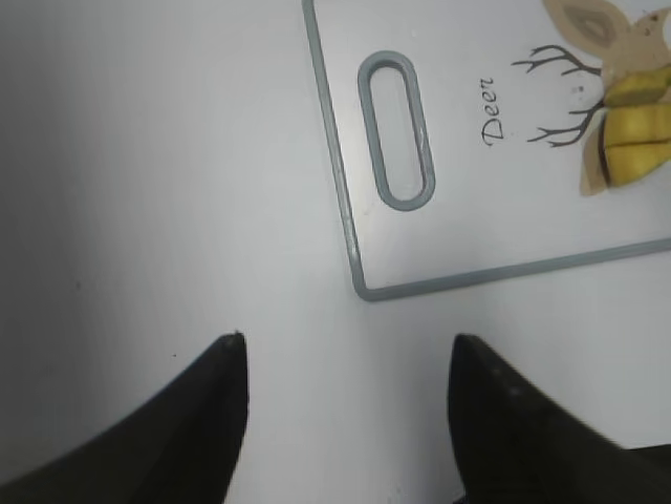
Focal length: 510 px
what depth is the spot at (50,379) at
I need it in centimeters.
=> 37.1 cm
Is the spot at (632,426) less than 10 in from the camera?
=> Nope
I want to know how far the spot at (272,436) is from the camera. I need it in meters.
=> 0.360 m
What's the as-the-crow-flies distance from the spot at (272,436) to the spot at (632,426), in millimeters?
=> 242 mm
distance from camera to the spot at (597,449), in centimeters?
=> 7.4 cm
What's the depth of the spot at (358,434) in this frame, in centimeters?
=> 35.6 cm
